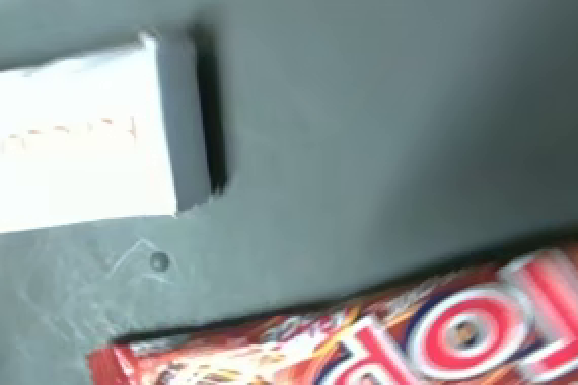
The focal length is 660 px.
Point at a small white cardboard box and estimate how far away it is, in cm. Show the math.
Position in the image: (59, 142)
Endpoints: (2, 72), (21, 229)
Apparent size = sqrt((21 - 2)^2 + (229 - 72)^2) = 158 px
Physical size ≈ 4.6 cm
Distance = focal length * physical size / apparent size = 660 * 4.6 / 158 = 19.2 cm
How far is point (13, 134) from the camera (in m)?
0.195
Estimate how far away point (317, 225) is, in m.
0.199
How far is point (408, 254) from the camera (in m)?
0.192
